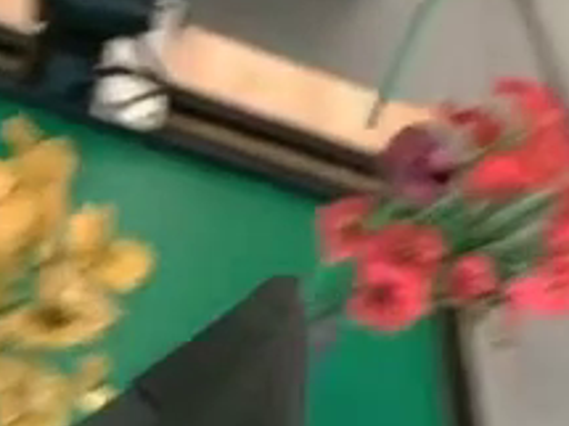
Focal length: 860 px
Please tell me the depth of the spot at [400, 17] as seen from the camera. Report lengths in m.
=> 2.862 m
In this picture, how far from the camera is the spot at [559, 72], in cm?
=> 302.4 cm
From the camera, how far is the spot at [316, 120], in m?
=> 0.861 m
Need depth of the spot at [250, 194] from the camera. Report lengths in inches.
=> 30.1 in
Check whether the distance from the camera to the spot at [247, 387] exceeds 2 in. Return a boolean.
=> true
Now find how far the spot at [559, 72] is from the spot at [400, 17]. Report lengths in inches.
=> 25.3 in
